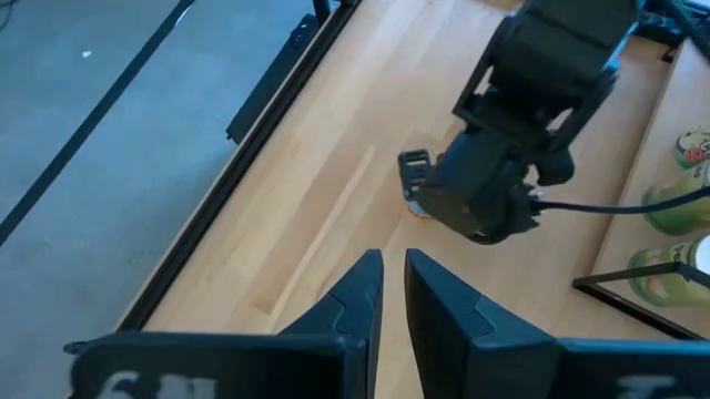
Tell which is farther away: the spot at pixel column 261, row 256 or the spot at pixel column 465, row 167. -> The spot at pixel column 261, row 256.
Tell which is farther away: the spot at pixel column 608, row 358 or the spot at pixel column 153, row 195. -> The spot at pixel column 153, row 195.
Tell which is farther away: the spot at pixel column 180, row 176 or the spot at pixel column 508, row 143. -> The spot at pixel column 180, row 176.
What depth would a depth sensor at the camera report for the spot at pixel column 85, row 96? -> 62.8 in.
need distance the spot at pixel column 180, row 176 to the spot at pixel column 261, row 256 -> 43.9 in.
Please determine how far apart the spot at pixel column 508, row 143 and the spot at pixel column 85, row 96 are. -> 76.1 in.
